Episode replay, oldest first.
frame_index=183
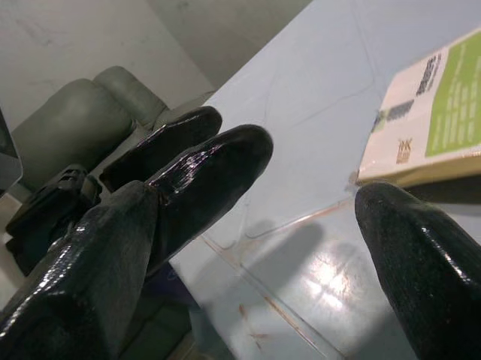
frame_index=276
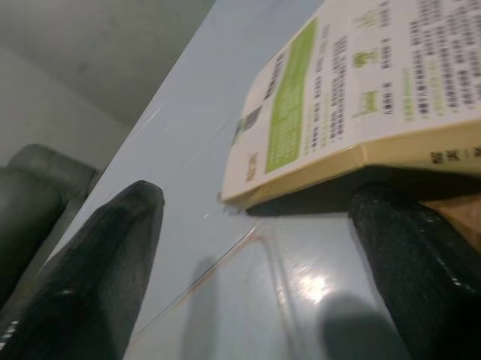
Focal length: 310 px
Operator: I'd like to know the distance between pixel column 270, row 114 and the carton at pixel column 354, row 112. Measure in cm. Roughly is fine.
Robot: 5 centimeters.
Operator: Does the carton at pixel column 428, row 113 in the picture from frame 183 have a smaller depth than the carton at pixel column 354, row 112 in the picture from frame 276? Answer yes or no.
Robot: No.
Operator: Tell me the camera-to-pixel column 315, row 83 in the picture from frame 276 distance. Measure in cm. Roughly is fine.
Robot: 12 centimeters.
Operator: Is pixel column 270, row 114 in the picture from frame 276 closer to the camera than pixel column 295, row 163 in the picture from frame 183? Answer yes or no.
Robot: Yes.
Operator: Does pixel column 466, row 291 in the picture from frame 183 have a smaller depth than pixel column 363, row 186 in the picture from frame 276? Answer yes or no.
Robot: Yes.
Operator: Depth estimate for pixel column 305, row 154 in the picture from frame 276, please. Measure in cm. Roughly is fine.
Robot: 10 centimeters.
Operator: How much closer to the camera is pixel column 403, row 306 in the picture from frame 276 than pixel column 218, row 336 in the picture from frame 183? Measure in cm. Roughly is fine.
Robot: 9 centimeters.
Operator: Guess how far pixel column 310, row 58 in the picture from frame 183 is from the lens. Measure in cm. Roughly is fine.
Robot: 37 centimeters.
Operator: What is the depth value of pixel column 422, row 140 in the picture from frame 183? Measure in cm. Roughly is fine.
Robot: 15 centimeters.
